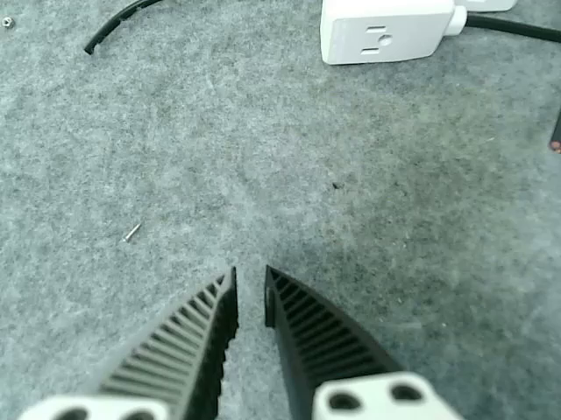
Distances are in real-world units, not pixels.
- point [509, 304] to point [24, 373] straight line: 18.9 cm
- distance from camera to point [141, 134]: 18.3 cm
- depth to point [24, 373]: 15.9 cm
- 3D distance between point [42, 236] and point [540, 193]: 20.6 cm
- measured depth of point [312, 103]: 17.5 cm
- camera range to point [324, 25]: 16.7 cm
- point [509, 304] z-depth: 14.2 cm
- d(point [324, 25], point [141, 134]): 9.4 cm
